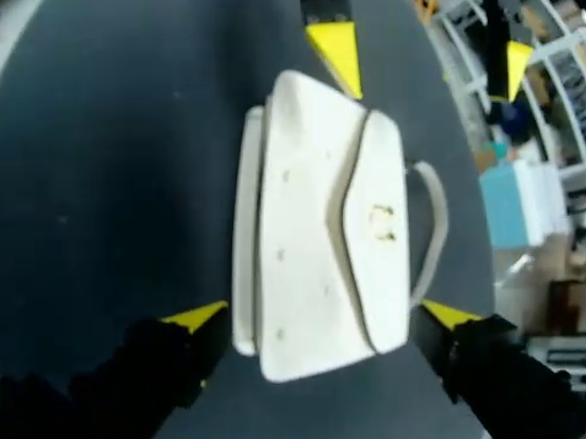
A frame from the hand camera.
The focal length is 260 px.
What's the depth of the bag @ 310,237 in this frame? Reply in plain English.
It's about 0.156 m away.
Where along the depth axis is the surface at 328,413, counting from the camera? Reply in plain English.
Estimated at 0.201 m.
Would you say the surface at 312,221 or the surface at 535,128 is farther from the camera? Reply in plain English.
Farther: the surface at 535,128
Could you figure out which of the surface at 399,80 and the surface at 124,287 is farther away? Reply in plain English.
I'd go with the surface at 399,80.
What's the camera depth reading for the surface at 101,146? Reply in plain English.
It's 0.156 m away.
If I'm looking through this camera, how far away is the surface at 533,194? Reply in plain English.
The camera is 1.052 m from the surface at 533,194.
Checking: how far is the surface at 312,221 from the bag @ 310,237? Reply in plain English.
I'd say 0.010 m.
